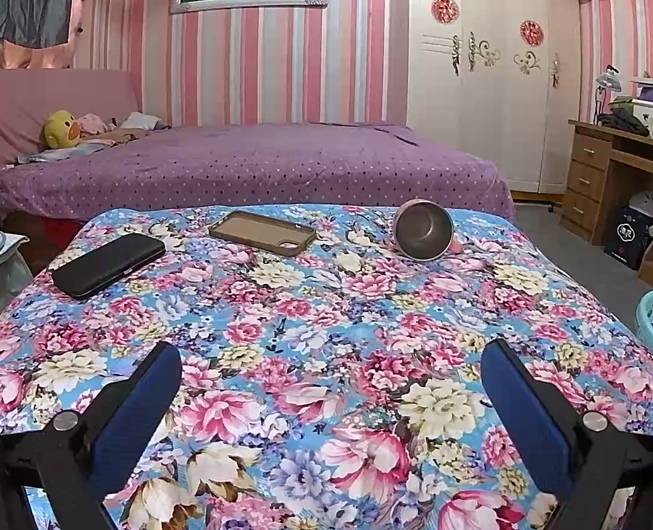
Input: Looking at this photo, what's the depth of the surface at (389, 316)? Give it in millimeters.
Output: 350 millimeters
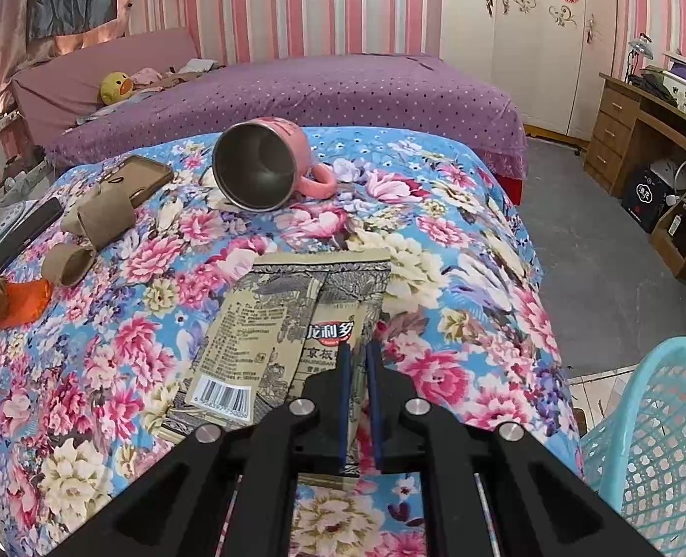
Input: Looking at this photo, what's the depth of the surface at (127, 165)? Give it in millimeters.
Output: 345 millimeters
